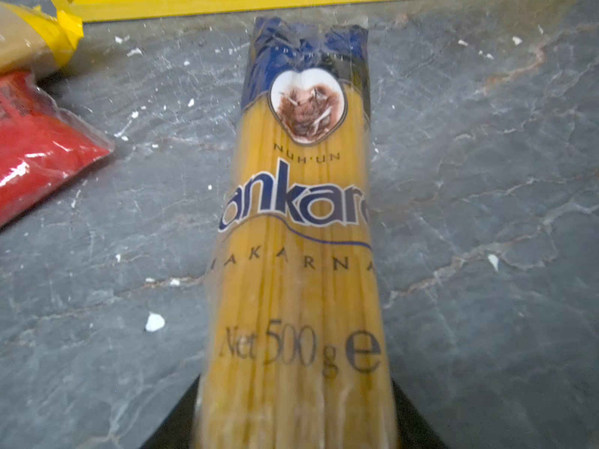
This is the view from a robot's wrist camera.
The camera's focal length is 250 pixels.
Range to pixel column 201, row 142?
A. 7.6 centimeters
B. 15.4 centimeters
B

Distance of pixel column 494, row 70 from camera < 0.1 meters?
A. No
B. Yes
A

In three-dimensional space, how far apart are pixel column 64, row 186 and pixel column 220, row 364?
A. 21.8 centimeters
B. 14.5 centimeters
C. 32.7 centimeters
B

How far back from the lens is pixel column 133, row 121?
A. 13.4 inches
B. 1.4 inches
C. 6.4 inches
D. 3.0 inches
C

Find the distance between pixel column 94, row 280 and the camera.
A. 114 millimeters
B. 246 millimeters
A

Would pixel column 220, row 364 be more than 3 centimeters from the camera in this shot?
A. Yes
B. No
A

